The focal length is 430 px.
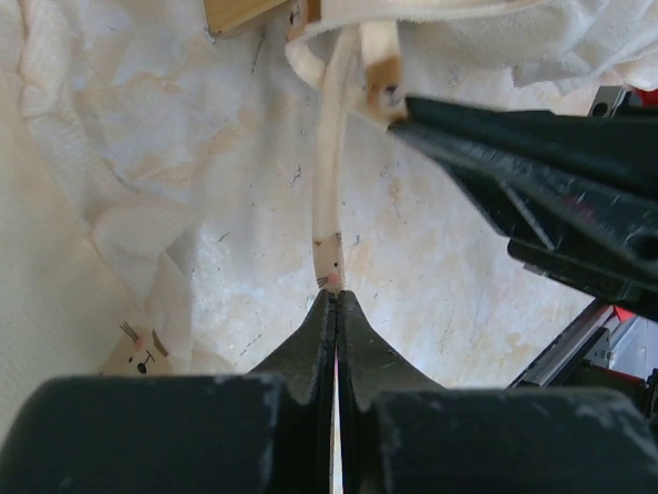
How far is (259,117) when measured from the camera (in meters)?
0.190

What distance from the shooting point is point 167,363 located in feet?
0.436

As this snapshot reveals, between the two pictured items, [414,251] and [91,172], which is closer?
[91,172]

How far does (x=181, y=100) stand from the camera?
167mm

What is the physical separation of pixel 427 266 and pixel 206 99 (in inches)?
6.88

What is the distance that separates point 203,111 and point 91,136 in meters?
0.043

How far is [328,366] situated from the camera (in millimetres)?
88

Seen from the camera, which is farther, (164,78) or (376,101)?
(164,78)

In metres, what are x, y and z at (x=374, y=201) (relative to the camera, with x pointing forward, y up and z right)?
(0.245, 0.026, 0.026)

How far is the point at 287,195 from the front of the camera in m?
0.205

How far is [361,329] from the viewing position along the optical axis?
0.109m

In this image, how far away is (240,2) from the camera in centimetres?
14.9

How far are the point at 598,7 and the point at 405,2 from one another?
0.274 ft

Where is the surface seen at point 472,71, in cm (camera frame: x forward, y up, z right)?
(29.1, 11.9, 9.8)

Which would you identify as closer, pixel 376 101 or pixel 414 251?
pixel 376 101

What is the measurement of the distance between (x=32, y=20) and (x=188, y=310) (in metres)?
0.092

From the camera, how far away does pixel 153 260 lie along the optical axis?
0.430 feet
